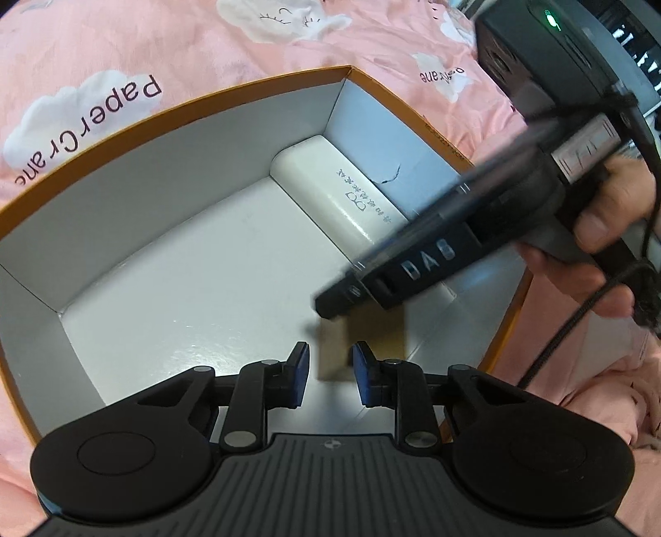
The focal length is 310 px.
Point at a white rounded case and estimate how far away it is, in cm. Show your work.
Location: (331, 182)
Endpoints: (310, 218), (360, 171)
Apparent size = sqrt((360 - 310)^2 + (218 - 171)^2) = 69 px
Real size: about 6.4 cm
Depth = focal length * real size / apparent size = 310 * 6.4 / 69 = 28.8 cm
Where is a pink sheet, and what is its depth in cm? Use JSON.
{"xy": [124, 50], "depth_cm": 17.6}
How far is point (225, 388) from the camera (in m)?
0.09
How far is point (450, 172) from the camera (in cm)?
22.1
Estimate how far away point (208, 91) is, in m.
0.23
